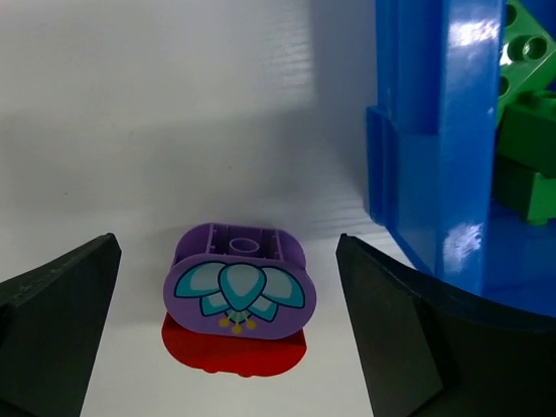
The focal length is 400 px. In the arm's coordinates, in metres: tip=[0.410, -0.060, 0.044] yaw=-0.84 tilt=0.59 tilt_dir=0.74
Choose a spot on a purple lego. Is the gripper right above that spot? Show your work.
Purple lego: at (237, 282)
Spot straight below the gripper: (229, 214)
Error right in the image ~ 0.004 m
Error up in the image ~ -0.018 m
Image right, in the arm's axes = (cos(yaw), sin(yaw)) = (cos(-0.84), sin(-0.84)) = (0.667, -0.745)
Image up, in the arm's axes = (-sin(yaw), cos(yaw)) = (0.745, 0.667)
Move = error right * image right + error up * image up = 0.004 * (0.667, -0.745) + (-0.018) * (0.745, 0.667) = (-0.011, -0.015) m
Goal = tip + move = (0.410, -0.060) + (-0.011, -0.015) = (0.399, -0.075) m
Length of the move = sqrt((-0.011)**2 + (-0.015)**2) = 0.019 m
Lined up (within 0.02 m)? 0.019 < 0.02, so yes
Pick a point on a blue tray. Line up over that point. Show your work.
Blue tray: at (440, 0)
Spot straight below the gripper: (229, 214)
Error right in the image ~ 0.051 m
Error up in the image ~ 0.076 m
Image right, in the arm's axes = (cos(yaw), sin(yaw)) = (cos(-0.84), sin(-0.84)) = (0.667, -0.745)
Image up, in the arm's axes = (-sin(yaw), cos(yaw)) = (0.745, 0.667)
Move = error right * image right + error up * image up = 0.051 * (0.667, -0.745) + 0.076 * (0.745, 0.667) = (0.091, 0.013) m
Goal = tip + move = (0.410, -0.060) + (0.091, 0.013) = (0.501, -0.047) m
Length of the move = sqrt(0.091**2 + 0.013**2) = 0.092 m
Lined up before moving (within 0.02 m)? 0.092 >= 0.02, so no
